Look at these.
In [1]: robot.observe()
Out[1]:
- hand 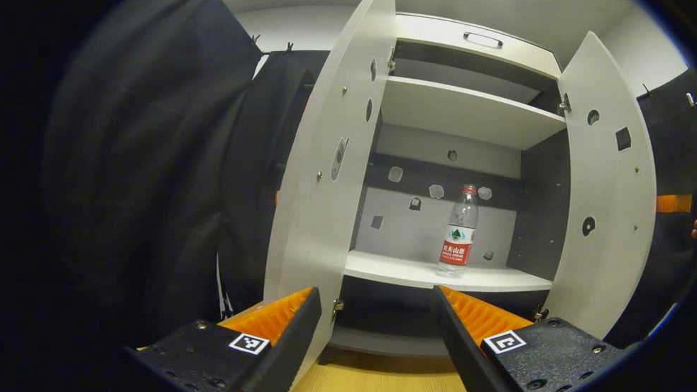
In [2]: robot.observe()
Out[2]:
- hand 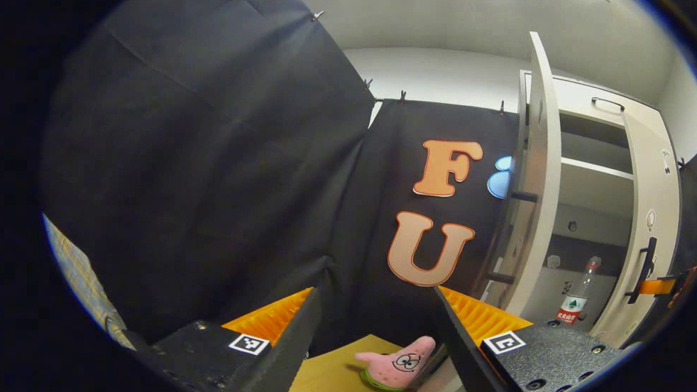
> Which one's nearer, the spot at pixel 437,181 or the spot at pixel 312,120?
the spot at pixel 312,120
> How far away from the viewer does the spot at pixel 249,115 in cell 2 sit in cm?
54 cm
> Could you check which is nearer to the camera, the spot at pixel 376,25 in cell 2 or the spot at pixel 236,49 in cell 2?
the spot at pixel 236,49 in cell 2
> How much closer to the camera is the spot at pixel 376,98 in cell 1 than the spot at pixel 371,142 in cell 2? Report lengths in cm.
69 cm
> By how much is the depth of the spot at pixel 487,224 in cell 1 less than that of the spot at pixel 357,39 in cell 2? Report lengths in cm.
113 cm
